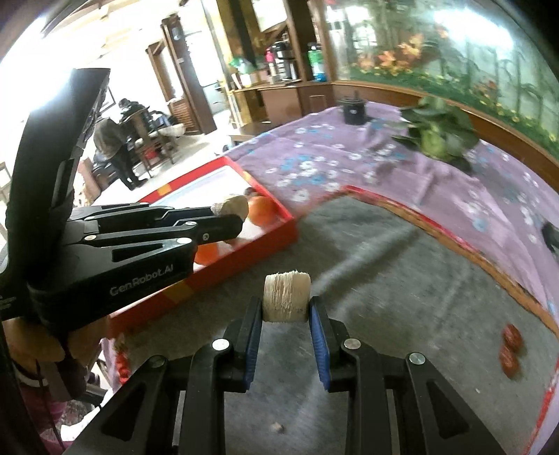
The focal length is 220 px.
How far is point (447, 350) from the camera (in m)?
0.125
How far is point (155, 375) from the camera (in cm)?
5.4
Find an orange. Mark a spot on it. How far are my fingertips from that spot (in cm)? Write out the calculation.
Where the fingertips would meet: at (283, 308), depth ≈ 12.9 cm
Orange: at (261, 206), depth ≈ 23.4 cm
Ahead = object depth − fingertip depth = 23.4 − 12.9 = 10.5 cm
Right of the fingertips ≈ -2.4 cm
Down from the fingertips ≈ -8.4 cm
Total distance = √(ahead² + right² + down²) = √(10.5² + (-2.4)² + (-8.4)²) = 13.7 cm
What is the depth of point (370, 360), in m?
0.063
